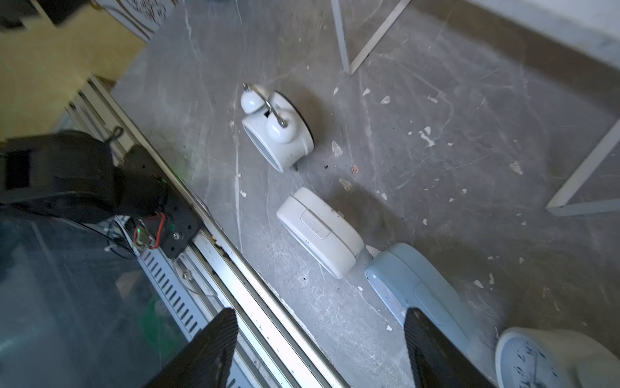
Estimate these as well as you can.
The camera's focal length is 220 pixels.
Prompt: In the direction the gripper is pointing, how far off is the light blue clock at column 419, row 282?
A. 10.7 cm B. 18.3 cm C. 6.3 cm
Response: C. 6.3 cm

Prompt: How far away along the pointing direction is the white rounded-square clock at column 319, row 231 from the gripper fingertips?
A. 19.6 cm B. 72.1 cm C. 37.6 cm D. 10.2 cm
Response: D. 10.2 cm

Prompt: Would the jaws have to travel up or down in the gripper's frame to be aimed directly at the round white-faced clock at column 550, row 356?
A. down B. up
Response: A. down

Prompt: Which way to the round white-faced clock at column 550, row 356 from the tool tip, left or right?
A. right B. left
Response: A. right

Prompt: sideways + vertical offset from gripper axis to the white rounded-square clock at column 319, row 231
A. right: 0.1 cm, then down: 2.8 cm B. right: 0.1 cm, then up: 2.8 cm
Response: A. right: 0.1 cm, then down: 2.8 cm

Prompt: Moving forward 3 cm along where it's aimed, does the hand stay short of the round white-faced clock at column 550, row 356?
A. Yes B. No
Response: A. Yes

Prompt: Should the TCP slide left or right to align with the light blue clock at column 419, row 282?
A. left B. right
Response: B. right

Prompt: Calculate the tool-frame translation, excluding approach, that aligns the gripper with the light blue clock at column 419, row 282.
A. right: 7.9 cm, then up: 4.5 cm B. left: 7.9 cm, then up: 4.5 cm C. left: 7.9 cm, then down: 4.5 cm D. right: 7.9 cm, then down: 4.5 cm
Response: D. right: 7.9 cm, then down: 4.5 cm

